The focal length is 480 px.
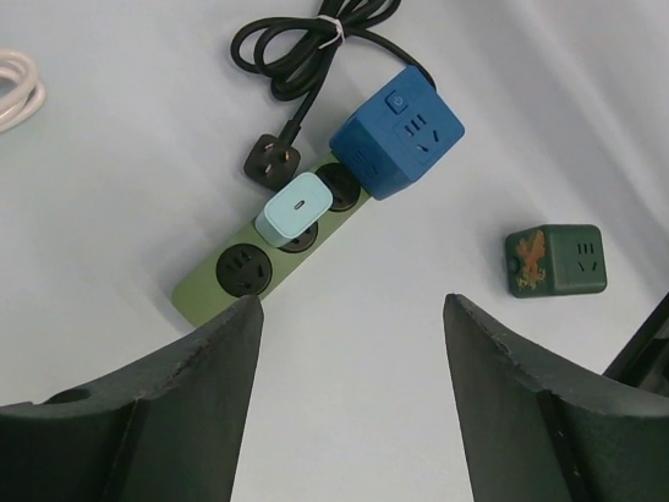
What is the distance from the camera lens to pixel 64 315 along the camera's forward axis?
0.318m

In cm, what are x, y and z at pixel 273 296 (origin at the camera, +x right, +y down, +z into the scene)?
(-4.5, 3.4, 35.7)

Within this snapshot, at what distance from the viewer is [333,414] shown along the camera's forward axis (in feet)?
1.168

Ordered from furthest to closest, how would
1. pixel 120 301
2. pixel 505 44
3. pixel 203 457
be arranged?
pixel 505 44 > pixel 120 301 > pixel 203 457

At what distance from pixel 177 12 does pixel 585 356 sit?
0.452 metres

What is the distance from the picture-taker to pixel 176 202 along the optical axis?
34.8 cm

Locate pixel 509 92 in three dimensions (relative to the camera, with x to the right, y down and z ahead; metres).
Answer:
(0.167, -0.151, 0.446)

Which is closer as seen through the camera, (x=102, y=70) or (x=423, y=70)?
(x=102, y=70)

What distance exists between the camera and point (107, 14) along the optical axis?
1.165 feet

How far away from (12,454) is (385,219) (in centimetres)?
35.3

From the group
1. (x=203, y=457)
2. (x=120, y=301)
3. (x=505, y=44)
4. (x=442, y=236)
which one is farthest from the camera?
(x=505, y=44)

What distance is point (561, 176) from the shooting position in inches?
17.66

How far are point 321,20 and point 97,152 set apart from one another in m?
0.194

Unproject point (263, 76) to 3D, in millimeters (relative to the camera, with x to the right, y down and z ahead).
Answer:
(-56, -138, 381)

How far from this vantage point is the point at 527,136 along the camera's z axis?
44.4 centimetres

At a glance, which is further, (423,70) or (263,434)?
(423,70)

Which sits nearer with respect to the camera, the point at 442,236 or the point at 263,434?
the point at 263,434

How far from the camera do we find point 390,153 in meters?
0.302

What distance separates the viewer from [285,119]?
1.249ft

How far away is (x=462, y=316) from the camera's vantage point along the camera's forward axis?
0.126m

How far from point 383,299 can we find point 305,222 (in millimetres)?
115

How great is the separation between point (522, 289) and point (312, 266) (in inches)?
7.01
